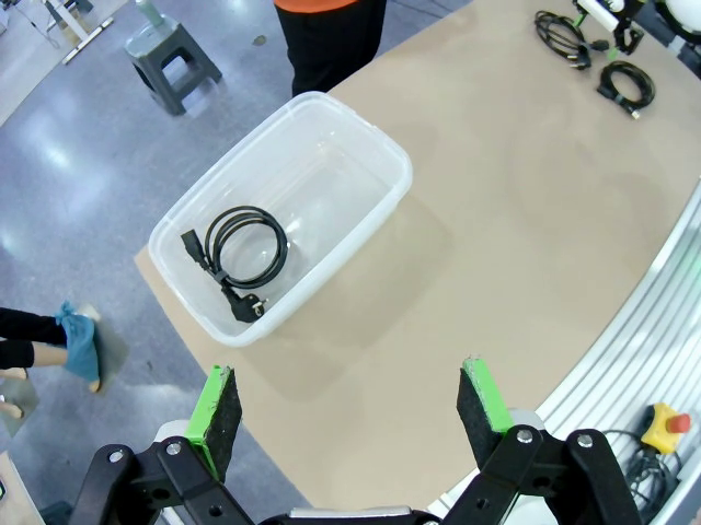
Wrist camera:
Need to know if the spot at 588,324 is further from the camera than the spot at 537,115. Write 1 for yes and 0 for no.
0
Estimate depth: the spot at 279,395. Answer in centimetres.
53.7cm
the camera and the spot at 473,281 less than 30cm apart? Write 1 for yes and 0 for no.
0
Distance of the spot at 172,368 from the lens (centimetres)?
148.2cm
distance from camera to the spot at 59,255 (centimetres)?
171.3cm
